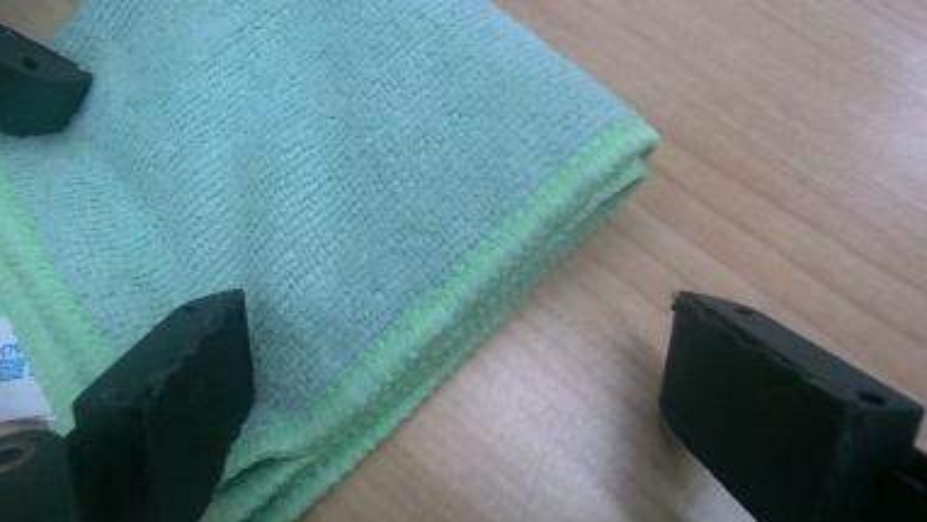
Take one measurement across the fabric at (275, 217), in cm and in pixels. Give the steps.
True size ≈ 10.7 cm
Endpoints: (31, 364), (551, 52)
Apparent size = sqrt((551 - 31)^2 + (364 - 52)^2) = 606 px
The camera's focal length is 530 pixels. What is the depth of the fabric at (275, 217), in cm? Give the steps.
Depth = focal length * true size / apparent size = 530 * 10.7 / 606 = 9.4 cm
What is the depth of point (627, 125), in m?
0.087
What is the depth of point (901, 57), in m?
0.136
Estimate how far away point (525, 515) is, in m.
0.094
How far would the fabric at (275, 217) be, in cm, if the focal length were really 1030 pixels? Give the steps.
Depth = focal length * true size / apparent size = 1030 * 10.7 / 606 = 18.2 cm
